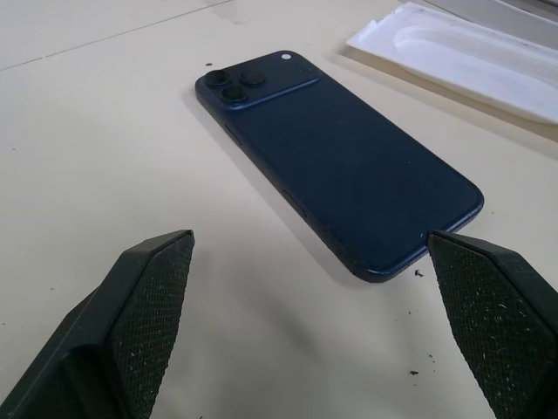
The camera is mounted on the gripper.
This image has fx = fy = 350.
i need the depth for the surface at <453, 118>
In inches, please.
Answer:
Approximately 8.0 inches.
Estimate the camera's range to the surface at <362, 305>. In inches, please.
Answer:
Approximately 5.0 inches.
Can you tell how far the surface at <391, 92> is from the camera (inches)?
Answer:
Approximately 8.6 inches.
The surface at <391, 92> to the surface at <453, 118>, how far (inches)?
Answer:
Approximately 1.6 inches.
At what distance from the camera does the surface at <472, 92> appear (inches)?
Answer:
Approximately 8.3 inches.
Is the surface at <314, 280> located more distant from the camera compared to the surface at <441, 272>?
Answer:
Yes.
